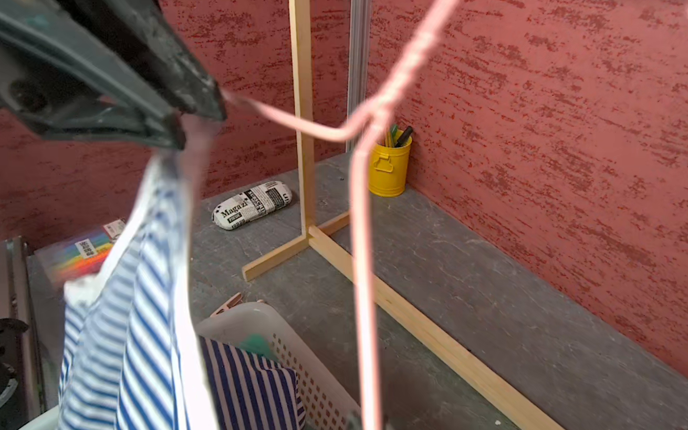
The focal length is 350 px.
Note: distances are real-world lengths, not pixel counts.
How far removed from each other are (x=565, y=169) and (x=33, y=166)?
87.2cm

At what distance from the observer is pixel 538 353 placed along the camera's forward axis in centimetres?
50.2

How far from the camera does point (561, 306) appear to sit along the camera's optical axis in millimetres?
573

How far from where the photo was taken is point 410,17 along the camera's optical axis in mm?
728

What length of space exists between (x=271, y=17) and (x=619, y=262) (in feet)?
2.46

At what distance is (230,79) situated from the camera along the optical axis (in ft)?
2.45

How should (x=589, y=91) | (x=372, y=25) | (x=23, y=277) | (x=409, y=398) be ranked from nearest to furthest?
(x=409, y=398), (x=589, y=91), (x=23, y=277), (x=372, y=25)

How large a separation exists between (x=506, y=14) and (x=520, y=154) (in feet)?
0.68

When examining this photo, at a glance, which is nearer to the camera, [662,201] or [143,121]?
[143,121]

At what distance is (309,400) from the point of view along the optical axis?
379 mm

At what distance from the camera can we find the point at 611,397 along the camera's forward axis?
0.45 m

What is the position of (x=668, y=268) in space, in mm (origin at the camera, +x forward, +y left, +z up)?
(461, -462, -71)

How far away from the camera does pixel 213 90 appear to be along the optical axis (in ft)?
0.42

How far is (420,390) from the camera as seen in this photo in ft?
1.50

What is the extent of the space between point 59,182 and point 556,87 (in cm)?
84.3

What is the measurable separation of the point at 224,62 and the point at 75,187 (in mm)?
345

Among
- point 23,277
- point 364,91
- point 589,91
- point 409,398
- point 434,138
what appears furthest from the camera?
point 364,91

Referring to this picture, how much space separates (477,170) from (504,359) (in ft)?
1.14

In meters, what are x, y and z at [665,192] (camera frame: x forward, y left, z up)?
(0.443, -0.433, 0.027)

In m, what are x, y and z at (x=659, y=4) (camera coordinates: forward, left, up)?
(0.403, -0.374, 0.230)

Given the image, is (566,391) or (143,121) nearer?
(143,121)

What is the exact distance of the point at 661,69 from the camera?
1.363 ft

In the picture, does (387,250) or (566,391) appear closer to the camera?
(566,391)
